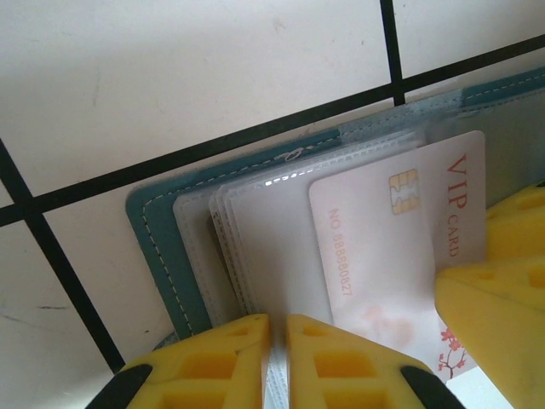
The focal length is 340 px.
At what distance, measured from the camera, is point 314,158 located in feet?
0.28

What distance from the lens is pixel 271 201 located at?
8.2 cm

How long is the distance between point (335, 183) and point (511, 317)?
4.9 cm

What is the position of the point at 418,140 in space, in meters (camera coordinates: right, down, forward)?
(0.040, -0.018, 0.091)

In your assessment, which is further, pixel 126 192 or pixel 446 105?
pixel 446 105

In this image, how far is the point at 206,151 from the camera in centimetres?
8.4

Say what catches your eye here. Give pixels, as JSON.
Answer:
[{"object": "clear plastic sleeves", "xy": [255, 247]}]

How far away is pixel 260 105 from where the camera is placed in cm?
8.5

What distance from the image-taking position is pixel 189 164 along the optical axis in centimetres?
8.4

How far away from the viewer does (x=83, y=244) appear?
81 millimetres

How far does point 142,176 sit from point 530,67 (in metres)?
0.13

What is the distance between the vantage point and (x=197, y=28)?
0.08 m

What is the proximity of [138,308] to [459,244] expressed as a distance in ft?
0.31

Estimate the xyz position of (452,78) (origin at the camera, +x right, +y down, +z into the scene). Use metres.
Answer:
(0.055, -0.039, 0.102)

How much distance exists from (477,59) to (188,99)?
0.09 metres

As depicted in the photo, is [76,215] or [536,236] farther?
[536,236]

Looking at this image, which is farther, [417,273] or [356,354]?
[417,273]

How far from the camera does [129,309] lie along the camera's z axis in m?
0.09
